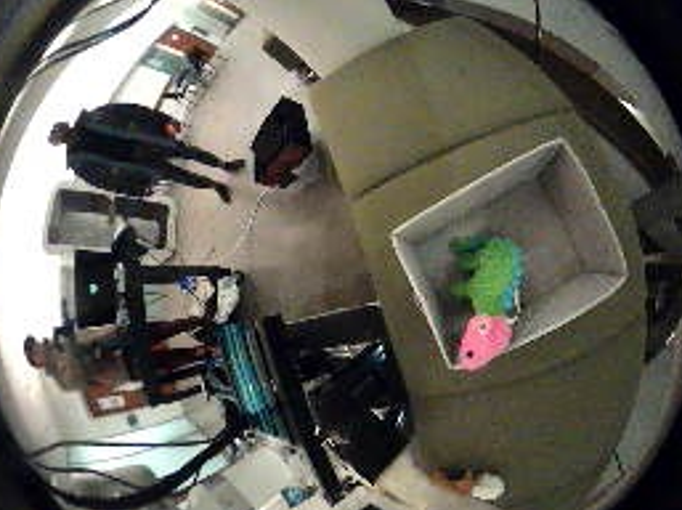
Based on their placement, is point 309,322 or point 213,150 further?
point 213,150

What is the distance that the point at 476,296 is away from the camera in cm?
28.6

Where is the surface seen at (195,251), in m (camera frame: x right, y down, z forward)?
(-1.852, -0.076, 2.185)

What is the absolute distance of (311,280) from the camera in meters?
1.19

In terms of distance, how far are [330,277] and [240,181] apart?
4.366 feet

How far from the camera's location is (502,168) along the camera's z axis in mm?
228

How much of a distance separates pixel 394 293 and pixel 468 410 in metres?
0.36

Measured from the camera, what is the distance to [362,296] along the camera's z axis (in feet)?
3.36

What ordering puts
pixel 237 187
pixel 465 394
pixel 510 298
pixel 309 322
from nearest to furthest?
1. pixel 510 298
2. pixel 465 394
3. pixel 309 322
4. pixel 237 187

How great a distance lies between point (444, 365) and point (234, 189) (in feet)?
6.71

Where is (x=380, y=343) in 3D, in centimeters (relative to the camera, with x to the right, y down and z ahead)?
(11.9, 26.2, 55.2)

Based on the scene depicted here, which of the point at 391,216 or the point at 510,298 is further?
the point at 391,216

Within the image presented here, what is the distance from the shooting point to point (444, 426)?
1.216ft

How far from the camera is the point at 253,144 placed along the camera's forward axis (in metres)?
1.14

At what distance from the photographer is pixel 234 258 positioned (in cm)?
164.7

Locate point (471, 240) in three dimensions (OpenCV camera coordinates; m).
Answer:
(0.271, -0.034, 0.374)

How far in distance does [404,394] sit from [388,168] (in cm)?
68.2

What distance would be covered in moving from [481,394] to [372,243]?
0.47m

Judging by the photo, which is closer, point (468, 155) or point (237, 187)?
point (468, 155)

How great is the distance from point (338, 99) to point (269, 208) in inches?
39.43

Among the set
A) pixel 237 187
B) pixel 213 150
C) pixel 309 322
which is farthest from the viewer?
pixel 213 150

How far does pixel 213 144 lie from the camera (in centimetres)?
218.3

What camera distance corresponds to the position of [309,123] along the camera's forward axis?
1306 millimetres
